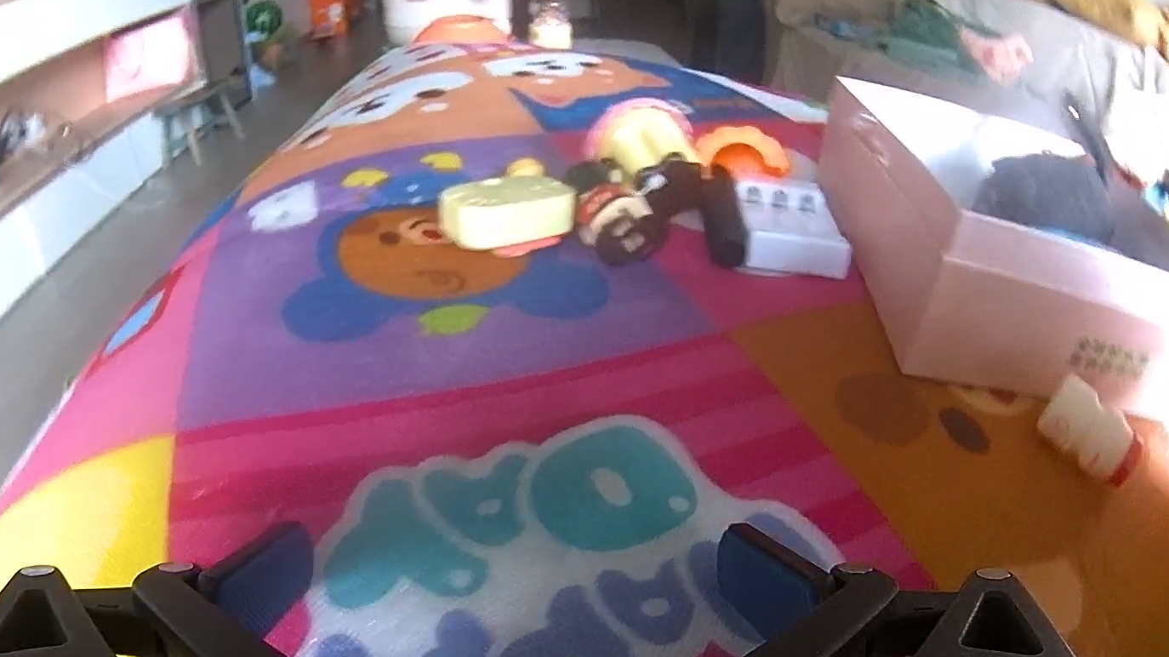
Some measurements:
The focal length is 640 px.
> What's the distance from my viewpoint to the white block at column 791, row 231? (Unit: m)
~0.257 metres
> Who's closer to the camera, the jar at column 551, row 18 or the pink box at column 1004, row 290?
the pink box
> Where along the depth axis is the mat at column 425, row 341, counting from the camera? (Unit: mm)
~220 millimetres
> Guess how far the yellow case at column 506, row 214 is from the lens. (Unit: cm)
~25.2 centimetres
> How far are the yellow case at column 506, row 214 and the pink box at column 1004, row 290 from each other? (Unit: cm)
~19.4 centimetres
